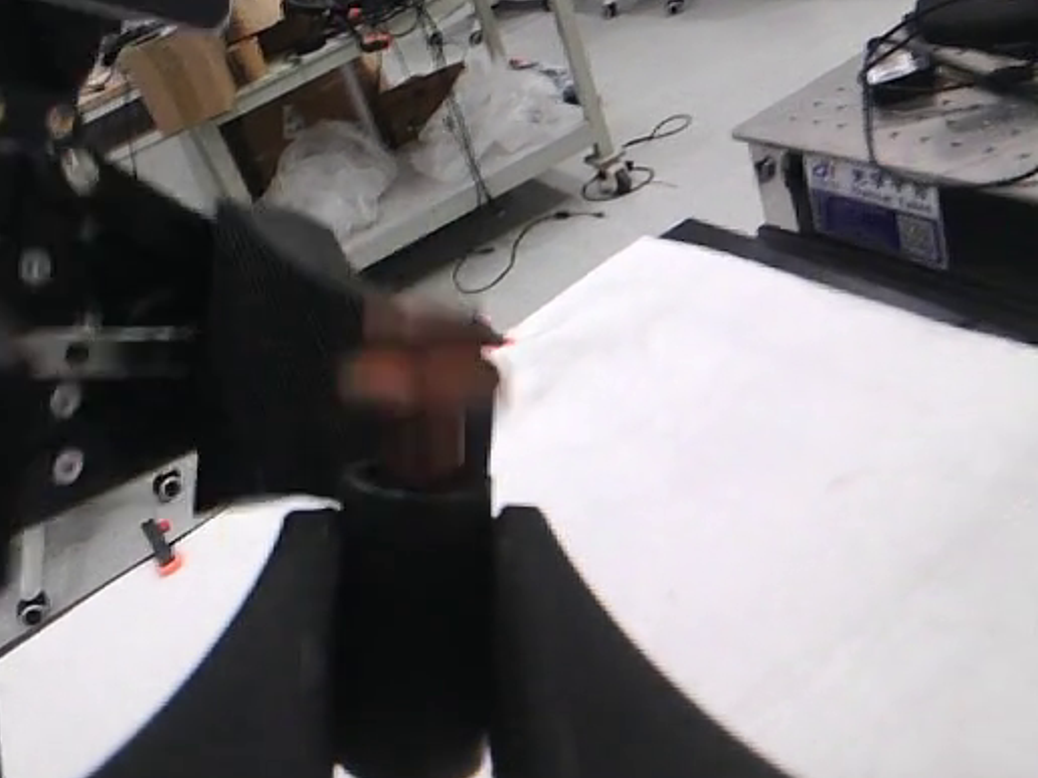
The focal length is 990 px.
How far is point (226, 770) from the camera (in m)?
0.070
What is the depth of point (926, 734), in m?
0.394
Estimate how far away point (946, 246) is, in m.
0.664
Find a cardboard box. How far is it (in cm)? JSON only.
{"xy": [182, 75], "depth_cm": 233.0}
